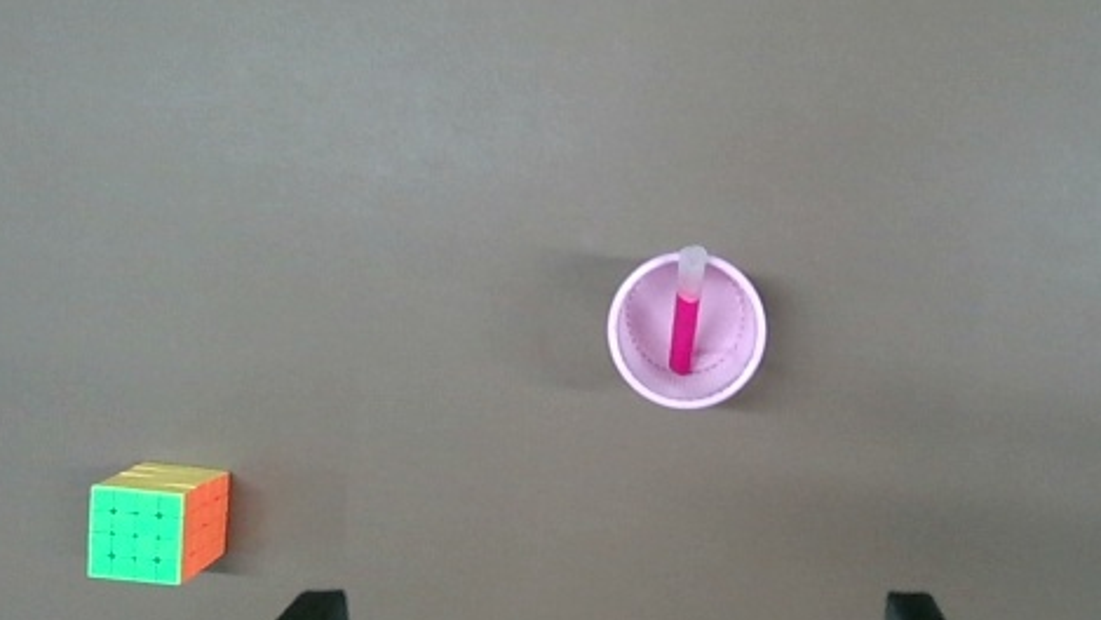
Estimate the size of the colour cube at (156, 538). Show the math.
Real size ≈ 8.0 cm
Endpoints: (153, 583), (162, 464)
Size in the image = √((162 − 153)² + (583 − 464)²) = 119 px
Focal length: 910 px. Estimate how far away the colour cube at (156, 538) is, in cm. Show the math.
Depth = focal length × real size / size in the image = 910 × 8.0 / 119 = 61.2 cm
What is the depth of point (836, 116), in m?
0.606
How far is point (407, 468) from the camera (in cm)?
62.6
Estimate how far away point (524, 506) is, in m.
0.627
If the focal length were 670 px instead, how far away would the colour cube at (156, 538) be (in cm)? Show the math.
Depth = focal length × real size / size in the image = 670 × 8.0 / 119 = 45.0 cm
